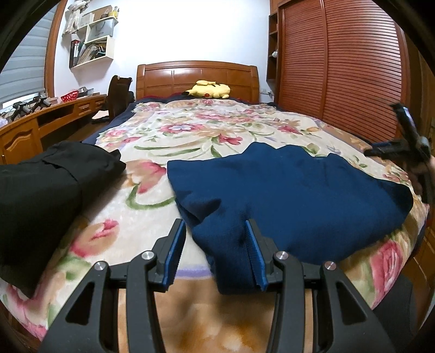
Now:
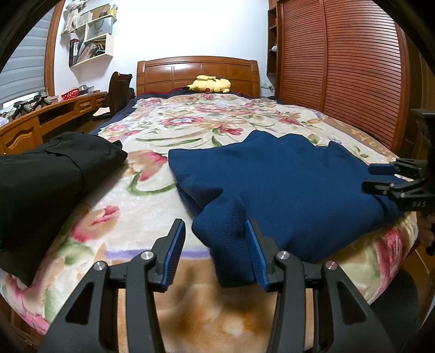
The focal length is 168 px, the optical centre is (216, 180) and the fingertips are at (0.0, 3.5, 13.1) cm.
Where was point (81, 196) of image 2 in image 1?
[80, 209]
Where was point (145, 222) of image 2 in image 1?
[144, 240]
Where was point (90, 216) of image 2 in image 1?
[89, 230]
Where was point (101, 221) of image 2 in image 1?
[101, 236]
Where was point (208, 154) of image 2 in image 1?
[207, 166]
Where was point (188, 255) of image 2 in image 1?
[189, 274]
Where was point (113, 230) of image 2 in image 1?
[113, 246]
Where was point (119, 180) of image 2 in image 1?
[118, 191]
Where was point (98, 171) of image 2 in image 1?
[96, 184]
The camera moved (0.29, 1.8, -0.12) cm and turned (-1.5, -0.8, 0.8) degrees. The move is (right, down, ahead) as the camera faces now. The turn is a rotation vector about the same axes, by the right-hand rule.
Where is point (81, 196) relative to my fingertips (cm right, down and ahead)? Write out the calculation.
Same point in image 1: (80, 209)
Lens distortion: too large to triangulate
Estimated depth ≈ 19.7 cm
Right of the camera ≈ -20.9 cm
Down from the camera ≈ 2.5 cm
Offset = (right, down, depth) − fingertips = (-20.9, 2.5, 19.7) − (0.0, 3.5, 13.1) = (-20.9, -1.0, 6.6) cm
Would closing now pinch that exact spot? no
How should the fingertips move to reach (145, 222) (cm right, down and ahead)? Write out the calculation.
Same point in image 1: (144, 240)
Lens distortion: too large to triangulate
Estimated depth ≈ 19.2 cm
Right of the camera ≈ -8.9 cm
Down from the camera ≈ 5.3 cm
Offset = (right, down, depth) − fingertips = (-8.9, 5.3, 19.2) − (0.0, 3.5, 13.1) = (-8.9, 1.8, 6.1) cm
Would closing now pinch that exact spot? no
